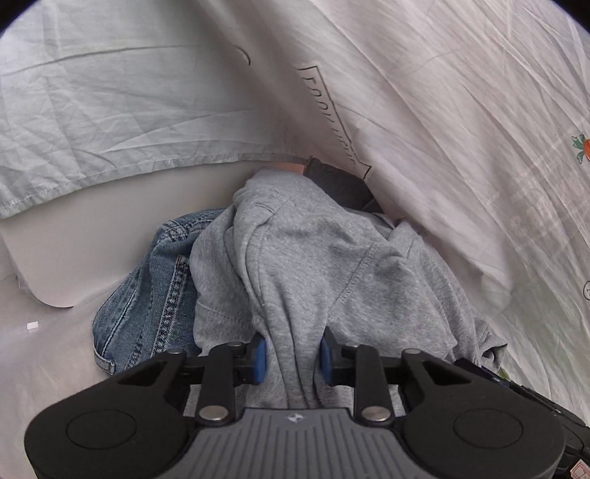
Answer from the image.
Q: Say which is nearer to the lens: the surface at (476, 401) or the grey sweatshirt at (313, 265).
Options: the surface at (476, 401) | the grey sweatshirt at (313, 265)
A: the surface at (476, 401)
